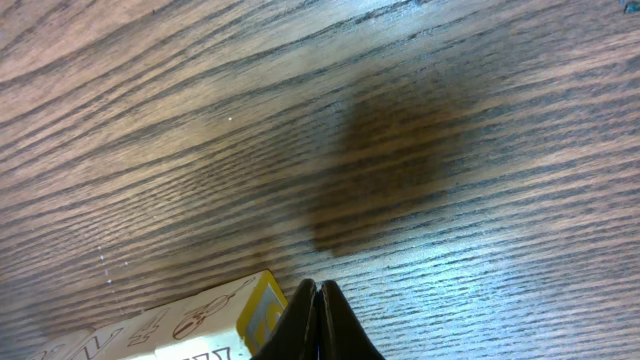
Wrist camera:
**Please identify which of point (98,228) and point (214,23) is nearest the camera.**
point (214,23)

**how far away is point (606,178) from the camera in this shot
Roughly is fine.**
about 3 inches

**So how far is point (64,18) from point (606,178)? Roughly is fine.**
about 7 inches

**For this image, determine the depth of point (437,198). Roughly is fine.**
about 4 inches

